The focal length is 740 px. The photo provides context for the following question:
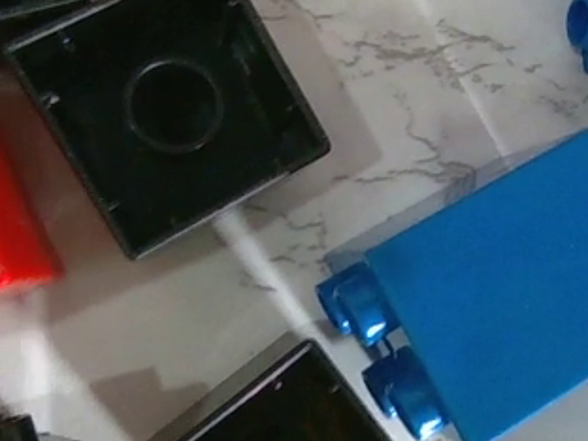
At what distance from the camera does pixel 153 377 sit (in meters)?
0.122

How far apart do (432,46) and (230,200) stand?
5.5cm

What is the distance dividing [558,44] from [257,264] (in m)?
0.069

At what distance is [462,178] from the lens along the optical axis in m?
0.131

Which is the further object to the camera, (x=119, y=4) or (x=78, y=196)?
(x=78, y=196)

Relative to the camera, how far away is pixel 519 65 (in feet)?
0.440

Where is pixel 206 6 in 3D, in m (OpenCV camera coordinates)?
(-0.012, -0.029, 0.105)

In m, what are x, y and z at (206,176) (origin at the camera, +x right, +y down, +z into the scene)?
(-0.012, -0.006, 0.104)

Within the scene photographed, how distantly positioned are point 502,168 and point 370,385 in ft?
0.156

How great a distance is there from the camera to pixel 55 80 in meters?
0.101

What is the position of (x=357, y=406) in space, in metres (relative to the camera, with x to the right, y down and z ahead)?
(0.009, 0.026, 0.101)

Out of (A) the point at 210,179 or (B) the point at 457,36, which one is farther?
(B) the point at 457,36

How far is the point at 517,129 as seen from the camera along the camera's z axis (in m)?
0.133

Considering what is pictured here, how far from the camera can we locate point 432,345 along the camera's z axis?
96mm

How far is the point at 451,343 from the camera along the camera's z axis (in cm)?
9.6

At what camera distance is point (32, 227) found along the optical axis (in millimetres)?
109

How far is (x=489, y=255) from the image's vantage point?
3.86 inches

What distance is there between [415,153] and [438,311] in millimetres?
42

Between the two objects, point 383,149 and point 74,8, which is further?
point 383,149

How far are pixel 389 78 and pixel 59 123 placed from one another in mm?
57
